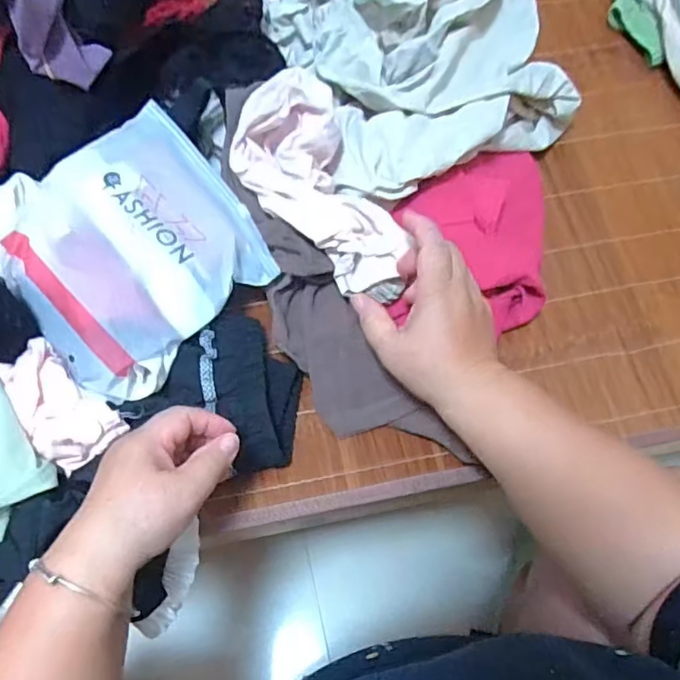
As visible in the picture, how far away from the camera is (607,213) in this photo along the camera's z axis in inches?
23.21

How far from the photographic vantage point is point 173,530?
0.319 meters

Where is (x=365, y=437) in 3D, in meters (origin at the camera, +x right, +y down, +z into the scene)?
(0.021, 0.084, 0.456)

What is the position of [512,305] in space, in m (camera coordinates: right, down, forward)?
(0.148, -0.024, 0.496)

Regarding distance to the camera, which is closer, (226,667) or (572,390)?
(572,390)

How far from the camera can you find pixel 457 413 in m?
0.377

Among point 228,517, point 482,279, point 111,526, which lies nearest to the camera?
point 111,526

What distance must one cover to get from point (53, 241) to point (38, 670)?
30.7cm

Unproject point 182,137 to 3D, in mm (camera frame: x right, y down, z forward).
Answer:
(-135, -165, 533)

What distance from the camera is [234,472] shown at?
1.379ft

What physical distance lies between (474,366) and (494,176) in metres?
0.228

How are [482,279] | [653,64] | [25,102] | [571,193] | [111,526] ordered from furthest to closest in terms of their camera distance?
[653,64] → [571,193] → [25,102] → [482,279] → [111,526]

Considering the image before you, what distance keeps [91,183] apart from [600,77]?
0.552 meters

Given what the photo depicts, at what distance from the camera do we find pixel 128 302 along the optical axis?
1.451 feet

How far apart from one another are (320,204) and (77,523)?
293 millimetres

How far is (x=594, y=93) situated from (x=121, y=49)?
1.593ft

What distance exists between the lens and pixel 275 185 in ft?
1.547

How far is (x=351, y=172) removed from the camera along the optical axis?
504 mm

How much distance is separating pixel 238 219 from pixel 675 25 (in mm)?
511

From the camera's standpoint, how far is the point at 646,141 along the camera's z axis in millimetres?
646

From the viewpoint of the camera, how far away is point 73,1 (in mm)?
515

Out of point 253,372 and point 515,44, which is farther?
point 515,44

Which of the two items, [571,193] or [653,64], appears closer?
[571,193]
